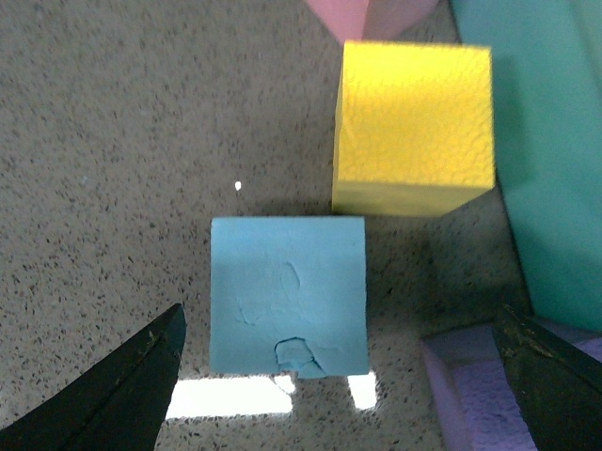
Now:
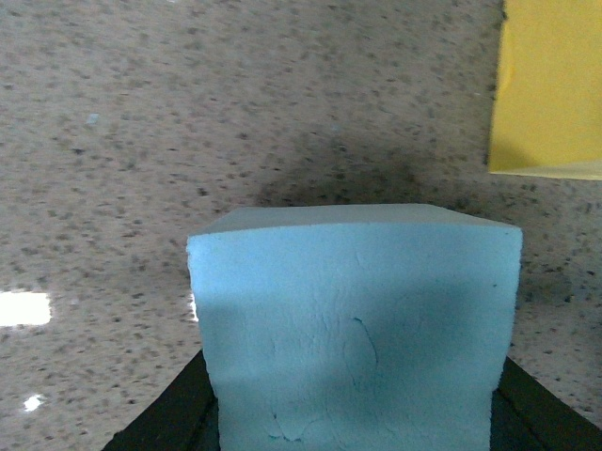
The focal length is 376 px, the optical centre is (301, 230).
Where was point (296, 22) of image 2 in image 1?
[214, 125]
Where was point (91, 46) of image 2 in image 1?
[90, 137]
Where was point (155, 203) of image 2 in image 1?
[120, 231]
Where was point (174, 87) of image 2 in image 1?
[139, 161]
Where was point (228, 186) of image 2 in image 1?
[168, 220]
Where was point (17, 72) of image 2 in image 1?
[41, 152]
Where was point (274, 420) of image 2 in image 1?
moved
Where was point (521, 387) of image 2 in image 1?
on the gripper
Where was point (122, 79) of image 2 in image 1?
[107, 156]
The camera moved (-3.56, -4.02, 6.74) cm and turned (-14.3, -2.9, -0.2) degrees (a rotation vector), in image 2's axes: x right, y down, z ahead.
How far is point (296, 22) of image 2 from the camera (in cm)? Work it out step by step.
In image 1: (214, 125)
Lens distortion: small
With the camera's turn undone = (214, 125) rotated by (14.3, 2.9, 0.2) degrees = (226, 15)
Disparity in x = 226 − 296 = -70 px
Pixels from centre = 226 − 301 = -75 px
Depth = (focal length × move right − pixels from centre × move ahead) / disparity = (376 × (-3.56) − (-75) × 6.74) / (-70) = (-1338.56 − (-505.5)) / (-70) = -833.06 / (-70) = 11.9 cm
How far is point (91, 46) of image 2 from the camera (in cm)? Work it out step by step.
In image 1: (90, 137)
Lens distortion: small
With the camera's turn undone = (90, 137) rotated by (14.3, 2.9, 0.2) degrees = (96, 32)
Disparity in y = 32 − 46 = -14 px
Pixels from centre = 32 − 230 = -198 px
Depth = (focal length × move down − pixels from centre × move ahead) / disparity = (376 × (-4.02) − (-198) × 6.74) / (-14) = (-1511.52 − (-1334.52)) / (-14) = -177 / (-14) = 12.6 cm
